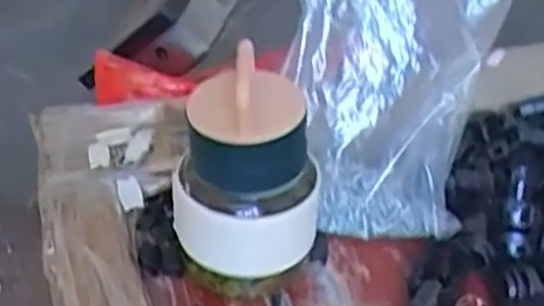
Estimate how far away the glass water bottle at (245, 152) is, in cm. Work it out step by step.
Opposite edges: (246, 39), (245, 296)
Physical span ≈ 13.5 cm
Apparent span = √((246 − 245)² + (296 − 39)²) = 257 px
Focal length ≈ 760 px
Depth = focal length × physical span / apparent span = 760 × 13.5 / 257 = 39.9 cm
